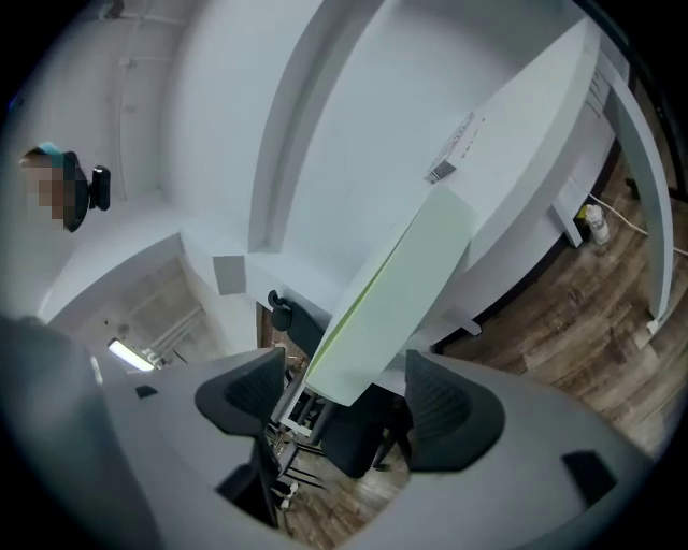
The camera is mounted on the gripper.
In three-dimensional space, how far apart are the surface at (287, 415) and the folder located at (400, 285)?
1.320 m
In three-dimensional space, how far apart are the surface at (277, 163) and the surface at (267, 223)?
0.394 m
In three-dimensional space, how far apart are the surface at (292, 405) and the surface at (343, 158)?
1.561 m
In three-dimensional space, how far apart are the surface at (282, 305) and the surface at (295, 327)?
0.169 m
